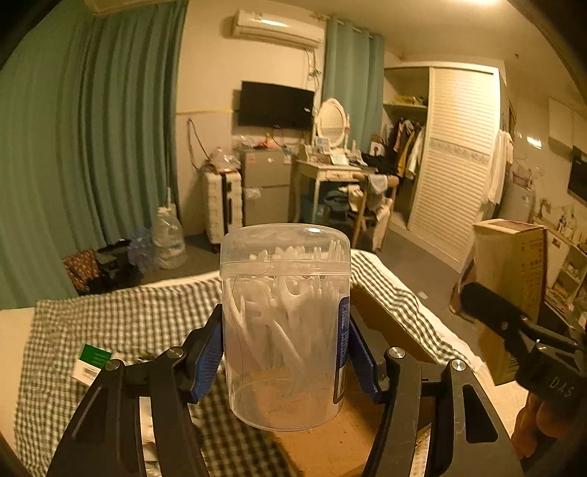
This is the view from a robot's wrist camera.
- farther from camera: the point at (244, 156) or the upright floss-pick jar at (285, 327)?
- It would be the point at (244, 156).
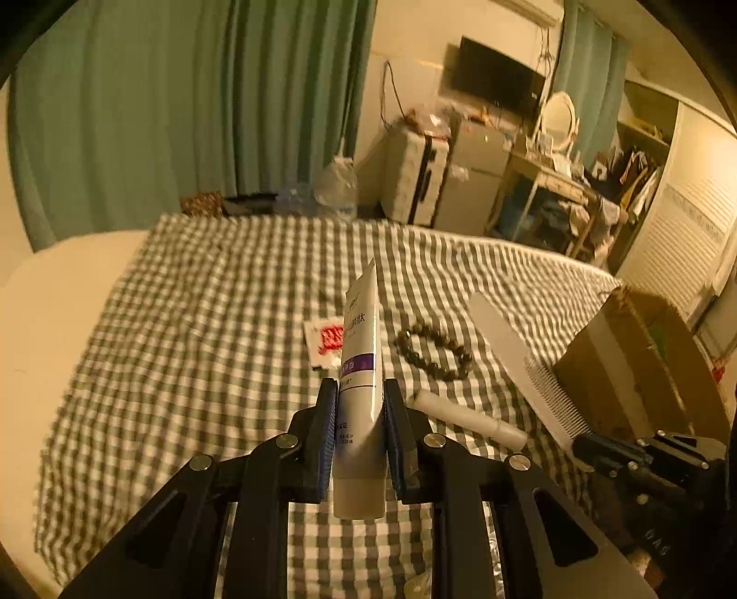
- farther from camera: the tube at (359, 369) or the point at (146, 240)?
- It would be the point at (146, 240).
